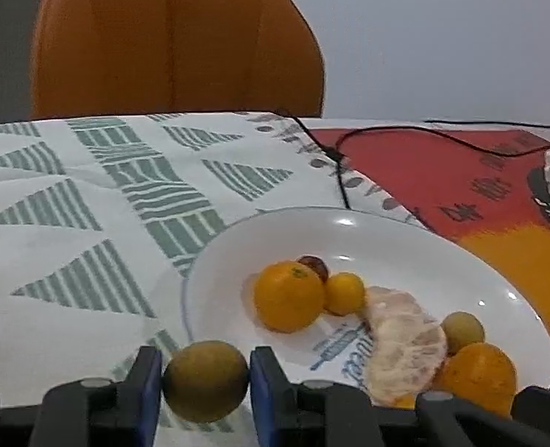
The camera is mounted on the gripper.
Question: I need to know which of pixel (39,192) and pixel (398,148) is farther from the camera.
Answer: pixel (398,148)

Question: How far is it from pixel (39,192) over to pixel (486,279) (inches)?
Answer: 12.2

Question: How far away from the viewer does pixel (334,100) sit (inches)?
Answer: 51.8

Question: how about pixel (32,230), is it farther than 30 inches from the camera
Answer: nope

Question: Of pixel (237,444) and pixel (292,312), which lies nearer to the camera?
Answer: pixel (237,444)

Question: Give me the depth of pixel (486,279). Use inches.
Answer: 12.9

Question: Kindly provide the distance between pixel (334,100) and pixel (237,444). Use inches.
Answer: 46.0

